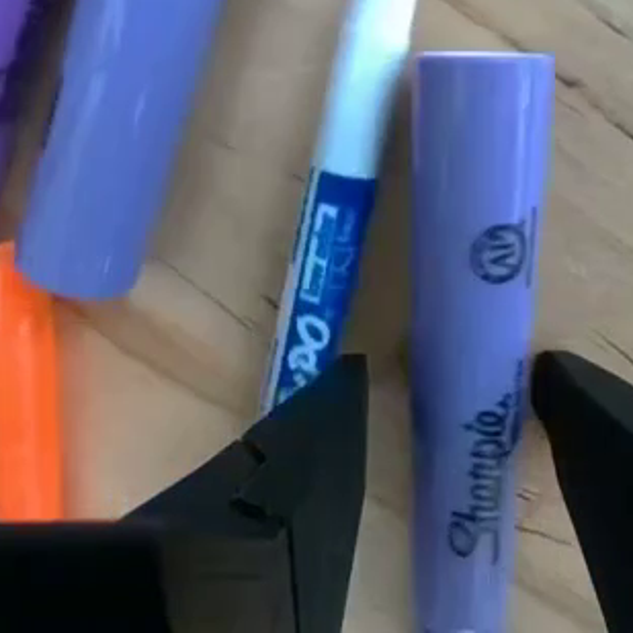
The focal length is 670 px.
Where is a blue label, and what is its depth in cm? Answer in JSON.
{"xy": [324, 261], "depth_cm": 9.6}
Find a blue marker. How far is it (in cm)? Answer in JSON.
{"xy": [380, 17], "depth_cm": 8.9}
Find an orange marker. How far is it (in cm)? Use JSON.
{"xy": [15, 316], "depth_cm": 10.3}
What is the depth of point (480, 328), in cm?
9.0
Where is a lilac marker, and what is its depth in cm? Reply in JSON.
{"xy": [480, 91], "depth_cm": 8.1}
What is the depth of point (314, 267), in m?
0.096
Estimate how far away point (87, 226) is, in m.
0.093
